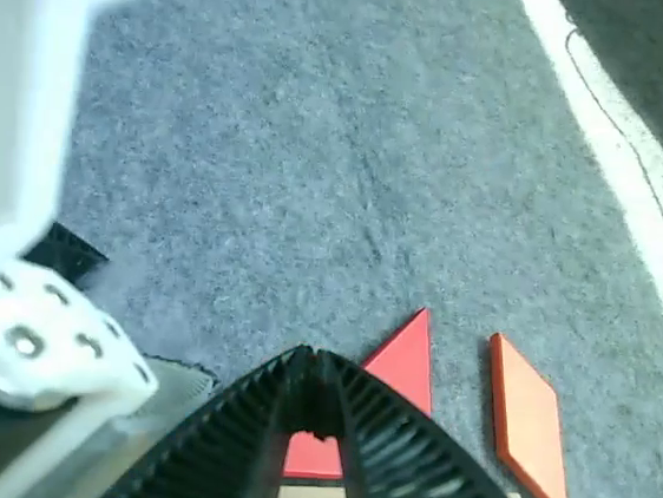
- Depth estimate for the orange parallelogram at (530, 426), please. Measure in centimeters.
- Approx. 20.8cm.
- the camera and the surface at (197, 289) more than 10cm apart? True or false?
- True.
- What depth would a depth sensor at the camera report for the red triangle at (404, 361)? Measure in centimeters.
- Approx. 20.9cm.
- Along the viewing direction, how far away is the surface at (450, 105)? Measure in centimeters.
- Approx. 28.4cm.
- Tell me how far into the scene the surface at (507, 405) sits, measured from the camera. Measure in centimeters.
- Approx. 20.8cm.
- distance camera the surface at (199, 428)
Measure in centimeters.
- Approx. 9.5cm.
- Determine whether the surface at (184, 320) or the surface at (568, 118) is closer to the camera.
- The surface at (184, 320).
